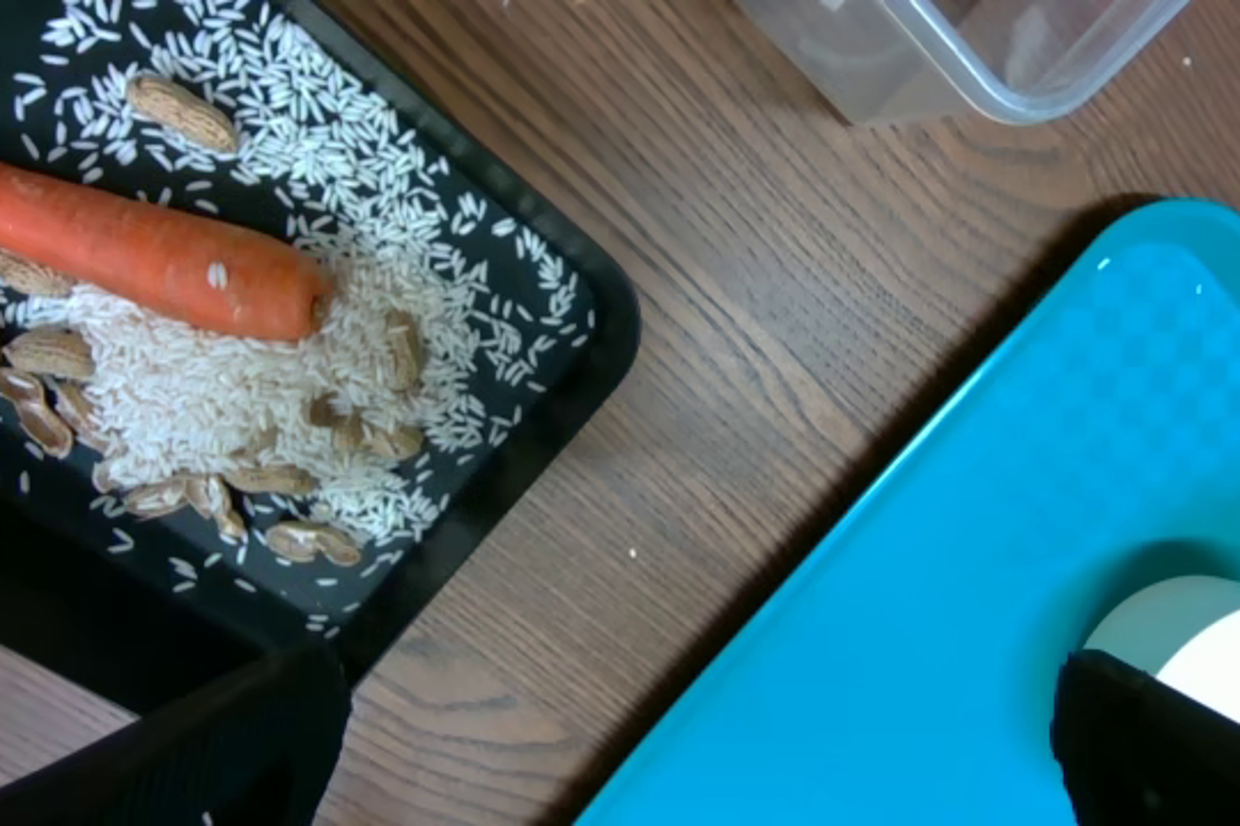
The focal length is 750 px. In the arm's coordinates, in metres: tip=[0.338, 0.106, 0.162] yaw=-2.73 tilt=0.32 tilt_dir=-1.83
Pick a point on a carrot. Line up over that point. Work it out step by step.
Carrot: pixel (157, 253)
Spot straight below the gripper: (603, 412)
Gap right in the picture ≈ -0.119 m
Gap up in the picture ≈ 0.053 m
Picture right, in the arm's axes = (cos(yaw), sin(yaw)) = (cos(-2.73), sin(-2.73)) = (-0.916, -0.400)
Picture up, in the arm's axes = (-sin(yaw), cos(yaw)) = (0.400, -0.916)
Move = gap right * picture right + gap up * picture up = -0.119 * (-0.916, -0.400) + 0.053 * (0.400, -0.916) = (0.130, -0.001) m
New position = tip + move = (0.338, 0.106) + (0.130, -0.001) = (0.468, 0.105) m
Distance to move = sqrt(0.130^2 + (-0.001)^2) = 0.130 m
Lined up before moving (within 0.02 m)? 0.130 >= 0.02, so no
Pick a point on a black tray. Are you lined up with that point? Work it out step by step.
Black tray: pixel (265, 618)
Spot straight below the gripper: (603, 412)
Gap right in the picture ≈ -0.114 m
Gap up in the picture ≈ -0.067 m
Picture right, in the arm's axes = (cos(yaw), sin(yaw)) = (cos(-2.73), sin(-2.73)) = (-0.916, -0.400)
Picture up, in the arm's axes = (-sin(yaw), cos(yaw)) = (0.400, -0.916)
Move = gap right * picture right + gap up * picture up = -0.114 * (-0.916, -0.400) + (-0.067) * (0.400, -0.916) = (0.078, 0.107) m
New position = tip + move = (0.338, 0.106) + (0.078, 0.107) = (0.416, 0.213) m
Distance to move = sqrt(0.078^2 + 0.107^2) = 0.132 m
Lined up (within 0.02 m)? 0.132 >= 0.02, so no
